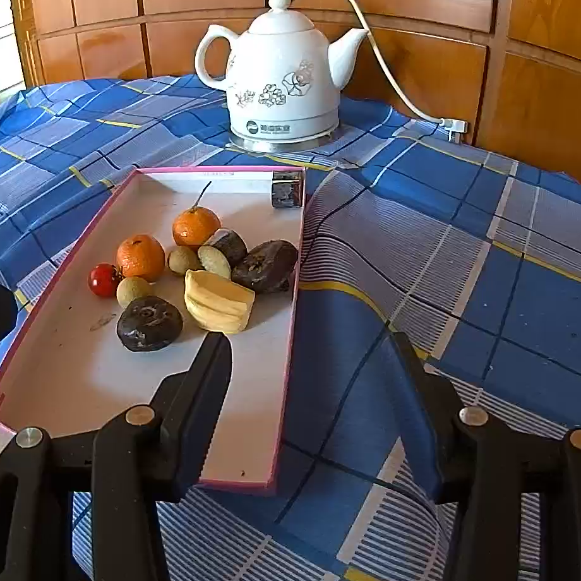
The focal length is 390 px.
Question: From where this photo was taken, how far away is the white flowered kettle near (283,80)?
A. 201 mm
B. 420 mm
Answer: B

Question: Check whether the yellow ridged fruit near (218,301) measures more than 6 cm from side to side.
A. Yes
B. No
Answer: B

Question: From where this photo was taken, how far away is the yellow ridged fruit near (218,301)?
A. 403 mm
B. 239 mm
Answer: B

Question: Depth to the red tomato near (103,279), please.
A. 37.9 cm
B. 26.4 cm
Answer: B

